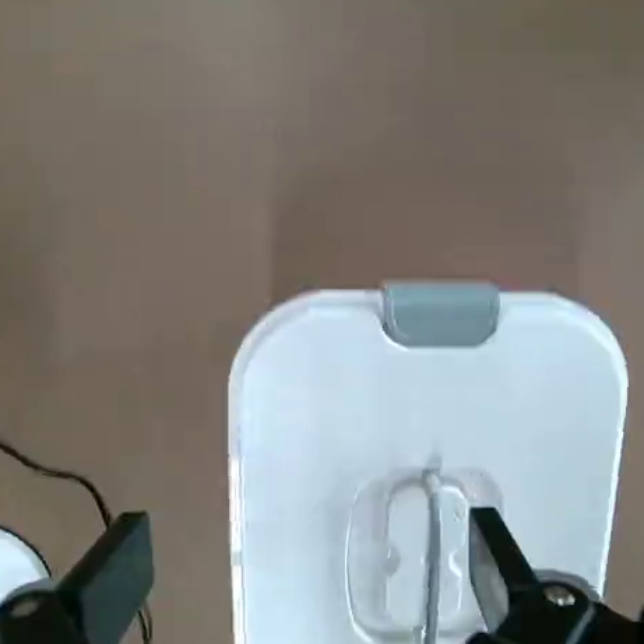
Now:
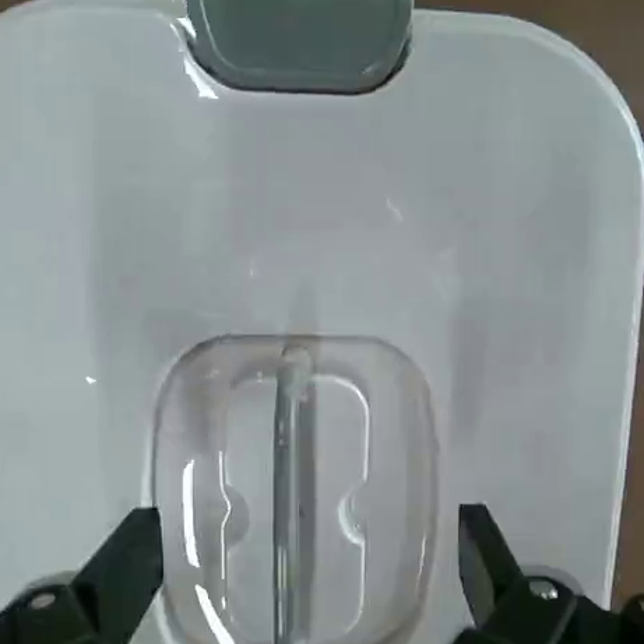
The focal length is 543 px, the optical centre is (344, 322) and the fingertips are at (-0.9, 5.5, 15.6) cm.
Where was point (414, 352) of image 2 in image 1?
[494, 473]
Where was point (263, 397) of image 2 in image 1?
[411, 496]
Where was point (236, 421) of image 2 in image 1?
[393, 510]
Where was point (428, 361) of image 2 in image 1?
[502, 477]
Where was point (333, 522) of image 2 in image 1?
[446, 563]
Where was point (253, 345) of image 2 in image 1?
[406, 472]
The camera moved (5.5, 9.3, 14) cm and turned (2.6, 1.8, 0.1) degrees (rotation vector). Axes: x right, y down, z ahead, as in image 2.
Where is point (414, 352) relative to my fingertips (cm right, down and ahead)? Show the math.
In image 1: (494, 473)
Lens distortion: small
Without the rotation = (494, 473) rotated by (-2.6, -1.8, -0.1) degrees = (478, 498)
Parallax in y = 498 - 352 = 146 px
Pixels from centre = 498 - 322 = 176 px
Depth = (focal length * move down - pixels from centre * move ahead) / parallax = (543 * 9.3 - 176 * 14) / 146 = (5049.9 - 2464) / 146 = 2585.9 / 146 = 17.7 cm
Right of the camera = (x - centre x) * depth / focal length = (414 - 344) * 17.7 / 543 = 2.3 cm
Down from the camera = (y - centre y) * depth / focal length = (352 - 322) * 17.7 / 543 = 1.0 cm
From the fingertips = (right, down, depth) - fingertips = (2.3, 1.0, 17.7) - (-0.9, 5.5, 15.6) = (3.2, -4.5, 2.1) cm
Would the fingertips close on that exact spot? no
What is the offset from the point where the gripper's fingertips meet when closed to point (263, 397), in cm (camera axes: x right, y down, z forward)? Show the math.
In image 1: (411, 496)
Lens distortion: small
Without the rotation = (411, 496) rotated by (-2.6, -1.8, -0.1) degrees = (395, 523)
Parallax in x = 395 - 263 = 132 px
Pixels from centre = 395 - 344 = 51 px
Depth = (focal length * move right - pixels from centre * move ahead) / parallax = (543 * 5.5 - 51 * 14) / 132 = (2986.5 - 714) / 132 = 2272.5 / 132 = 17.2 cm
Right of the camera = (x - centre x) * depth / focal length = (263 - 344) * 17.2 / 543 = -2.6 cm
Down from the camera = (y - centre y) * depth / focal length = (397 - 322) * 17.2 / 543 = 2.4 cm
From the fingertips = (right, down, depth) - fingertips = (-2.6, 2.4, 17.2) - (-0.9, 5.5, 15.6) = (-1.7, -3.1, 1.6) cm
Would the fingertips close on that exact spot? no
